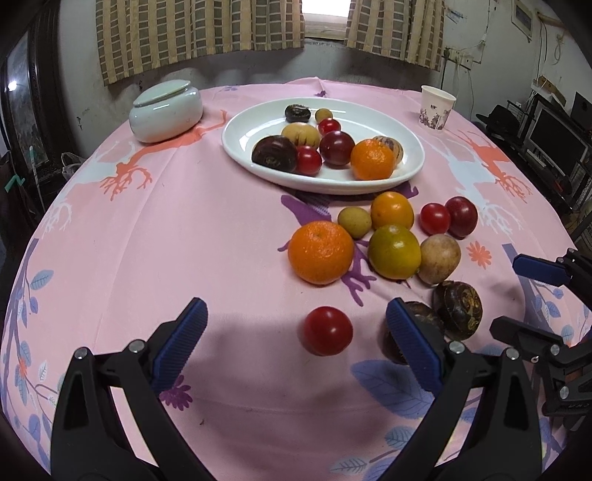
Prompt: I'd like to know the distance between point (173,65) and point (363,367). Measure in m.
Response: 1.165

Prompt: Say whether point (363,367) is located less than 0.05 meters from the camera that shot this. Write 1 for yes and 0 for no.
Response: 0

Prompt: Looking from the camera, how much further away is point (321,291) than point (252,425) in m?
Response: 0.061

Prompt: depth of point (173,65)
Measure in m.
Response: 0.687

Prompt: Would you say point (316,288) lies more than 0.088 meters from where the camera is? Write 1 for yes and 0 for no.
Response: 1

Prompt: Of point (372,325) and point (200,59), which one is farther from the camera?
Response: point (200,59)

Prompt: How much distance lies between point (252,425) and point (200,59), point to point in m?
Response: 1.124

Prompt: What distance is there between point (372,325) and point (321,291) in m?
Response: 0.044

